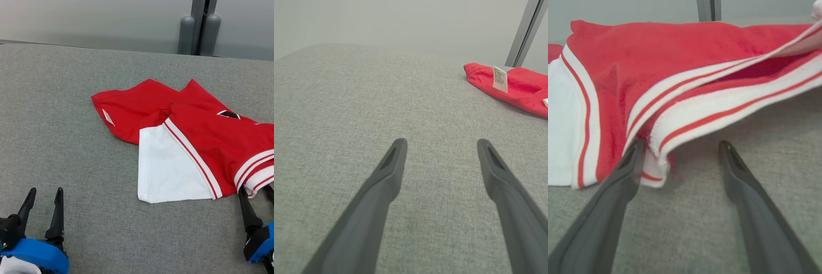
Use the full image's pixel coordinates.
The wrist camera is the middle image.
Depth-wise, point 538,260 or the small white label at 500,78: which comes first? point 538,260
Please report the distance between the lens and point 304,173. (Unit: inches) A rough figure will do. 6 inches
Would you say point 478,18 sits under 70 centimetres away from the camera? yes
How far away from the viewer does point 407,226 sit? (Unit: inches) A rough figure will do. 5 inches
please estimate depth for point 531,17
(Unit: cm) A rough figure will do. 50 centimetres
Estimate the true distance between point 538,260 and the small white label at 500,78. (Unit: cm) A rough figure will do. 22 centimetres
